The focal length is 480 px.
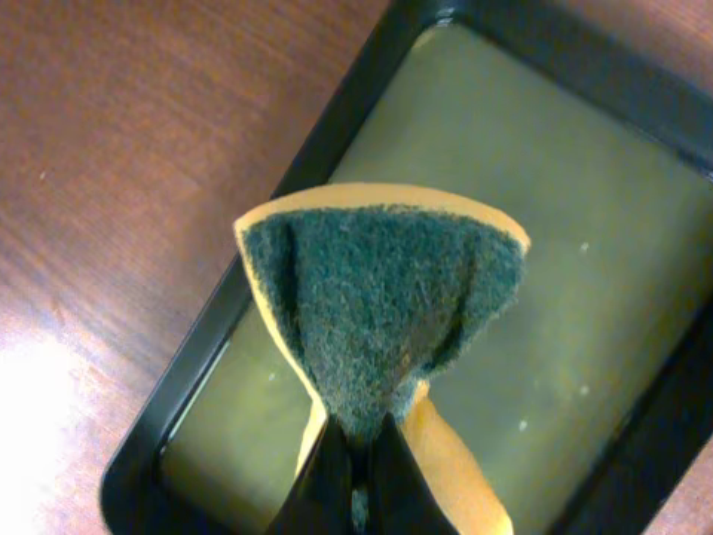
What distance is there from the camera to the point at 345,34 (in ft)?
0.738

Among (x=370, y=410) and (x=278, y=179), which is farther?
(x=278, y=179)

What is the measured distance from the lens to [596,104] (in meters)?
0.211

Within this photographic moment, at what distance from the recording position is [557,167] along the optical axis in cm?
21.5

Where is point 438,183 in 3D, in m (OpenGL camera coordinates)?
(0.038, 0.038, -0.220)

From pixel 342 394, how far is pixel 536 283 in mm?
156

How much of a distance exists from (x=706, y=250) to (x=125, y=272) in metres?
0.269

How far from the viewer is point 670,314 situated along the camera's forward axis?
0.694 ft

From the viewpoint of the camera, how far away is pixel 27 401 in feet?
0.792

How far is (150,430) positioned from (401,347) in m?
0.166

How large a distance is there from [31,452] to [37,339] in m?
0.057

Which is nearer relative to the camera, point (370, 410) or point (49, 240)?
point (370, 410)

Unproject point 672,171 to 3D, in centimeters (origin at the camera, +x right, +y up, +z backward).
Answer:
(14.0, 4.3, -21.0)

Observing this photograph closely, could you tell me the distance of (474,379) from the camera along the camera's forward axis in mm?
220

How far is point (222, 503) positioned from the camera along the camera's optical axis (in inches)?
9.09

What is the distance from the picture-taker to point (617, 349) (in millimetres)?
214

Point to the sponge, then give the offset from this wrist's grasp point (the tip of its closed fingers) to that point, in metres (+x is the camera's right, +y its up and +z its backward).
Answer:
[379, 303], offset (0.003, 0.027, 0.009)
